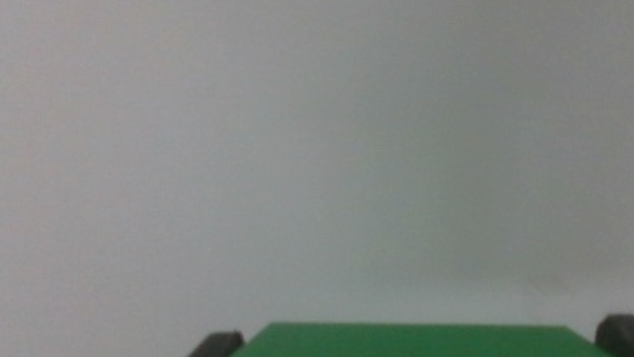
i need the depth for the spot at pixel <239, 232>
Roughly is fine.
The depth is 18 cm.

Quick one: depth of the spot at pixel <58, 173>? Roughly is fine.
Estimated at 18 cm.

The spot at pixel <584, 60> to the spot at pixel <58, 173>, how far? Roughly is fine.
My estimate is 12 cm.

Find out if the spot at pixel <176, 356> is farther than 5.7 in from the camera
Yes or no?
Yes.

